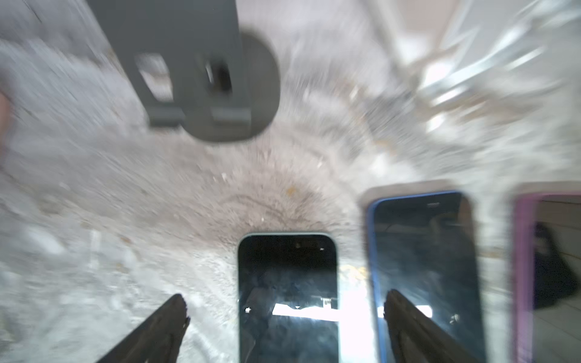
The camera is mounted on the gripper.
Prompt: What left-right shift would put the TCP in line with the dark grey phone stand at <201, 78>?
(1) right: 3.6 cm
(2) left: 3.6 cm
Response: (2) left: 3.6 cm

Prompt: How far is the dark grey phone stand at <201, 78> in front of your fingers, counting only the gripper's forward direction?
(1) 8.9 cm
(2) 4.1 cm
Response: (2) 4.1 cm

